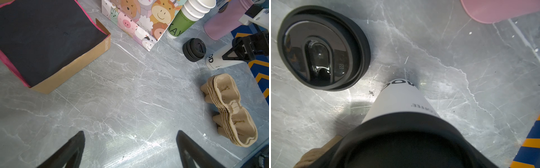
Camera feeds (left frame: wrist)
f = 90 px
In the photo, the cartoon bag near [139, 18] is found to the right of the gripper.
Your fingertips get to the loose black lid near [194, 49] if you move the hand 0.242 m right, 0.030 m up and 0.313 m forward.
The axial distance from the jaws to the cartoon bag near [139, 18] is 0.249 m.
